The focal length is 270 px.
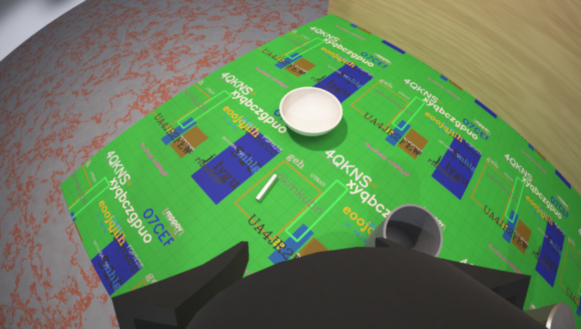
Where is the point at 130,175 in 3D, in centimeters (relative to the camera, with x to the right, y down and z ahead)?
(-26.1, 1.8, 39.0)

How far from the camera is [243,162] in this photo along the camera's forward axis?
409 mm

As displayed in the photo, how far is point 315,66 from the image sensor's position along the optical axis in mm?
537

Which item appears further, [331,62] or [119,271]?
[331,62]

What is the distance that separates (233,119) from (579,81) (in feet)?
2.231

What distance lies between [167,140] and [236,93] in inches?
6.06

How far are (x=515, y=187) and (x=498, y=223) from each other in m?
0.106

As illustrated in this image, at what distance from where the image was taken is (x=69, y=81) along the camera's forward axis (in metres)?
1.600

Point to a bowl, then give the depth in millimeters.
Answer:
(310,111), 463 millimeters

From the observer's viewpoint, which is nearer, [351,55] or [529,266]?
[529,266]

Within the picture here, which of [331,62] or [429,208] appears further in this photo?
[331,62]

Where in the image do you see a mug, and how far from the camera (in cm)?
[410,229], 33.7 cm

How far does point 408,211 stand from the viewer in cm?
30.7

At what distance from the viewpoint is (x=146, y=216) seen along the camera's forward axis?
356 mm

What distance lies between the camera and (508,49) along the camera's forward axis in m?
0.388

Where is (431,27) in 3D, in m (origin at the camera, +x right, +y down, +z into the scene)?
(0.315, -0.306, 0.498)

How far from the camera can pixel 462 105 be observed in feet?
1.644

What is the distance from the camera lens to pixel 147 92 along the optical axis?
149.9 cm

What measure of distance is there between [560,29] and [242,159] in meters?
0.630
